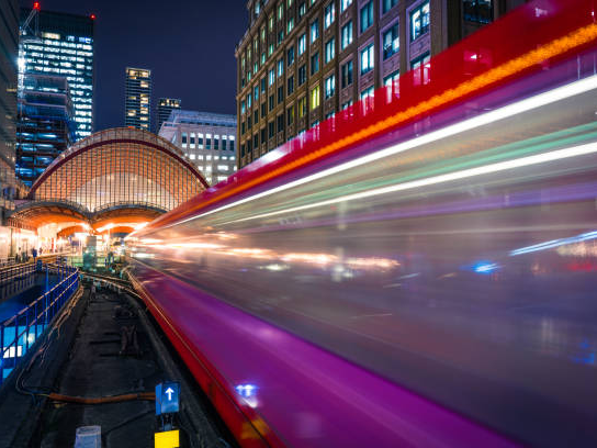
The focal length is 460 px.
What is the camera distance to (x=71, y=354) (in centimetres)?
1054

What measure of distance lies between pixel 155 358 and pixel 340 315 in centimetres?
829

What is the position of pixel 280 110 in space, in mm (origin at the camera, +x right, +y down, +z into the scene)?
(-1466, -9228, 37590)

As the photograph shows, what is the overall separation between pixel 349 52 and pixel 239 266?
82.4 ft

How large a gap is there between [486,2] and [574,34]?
20.9 metres

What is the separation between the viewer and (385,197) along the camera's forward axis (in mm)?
2620

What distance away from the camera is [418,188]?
7.84 ft

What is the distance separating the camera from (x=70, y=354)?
10543mm

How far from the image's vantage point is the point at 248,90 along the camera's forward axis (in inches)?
1823

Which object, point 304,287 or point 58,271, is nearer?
point 304,287

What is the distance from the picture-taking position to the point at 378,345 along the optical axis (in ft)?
8.22

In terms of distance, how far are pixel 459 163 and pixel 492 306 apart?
681mm

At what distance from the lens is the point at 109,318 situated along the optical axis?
15.7 m

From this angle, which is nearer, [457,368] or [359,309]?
[457,368]

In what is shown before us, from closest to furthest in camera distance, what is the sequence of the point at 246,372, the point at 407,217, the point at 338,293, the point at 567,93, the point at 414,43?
the point at 567,93 → the point at 407,217 → the point at 338,293 → the point at 246,372 → the point at 414,43

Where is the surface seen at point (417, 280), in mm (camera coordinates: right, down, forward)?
(591, 280, 2296)

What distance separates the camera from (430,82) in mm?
2410

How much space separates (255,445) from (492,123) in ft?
9.24

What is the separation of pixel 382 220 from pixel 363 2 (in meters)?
26.3

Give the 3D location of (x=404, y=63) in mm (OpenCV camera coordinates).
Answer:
(5009, -7600, 21886)

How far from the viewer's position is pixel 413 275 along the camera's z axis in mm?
2327

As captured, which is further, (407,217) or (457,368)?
(407,217)

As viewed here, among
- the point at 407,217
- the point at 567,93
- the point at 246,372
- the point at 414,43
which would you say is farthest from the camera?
the point at 414,43
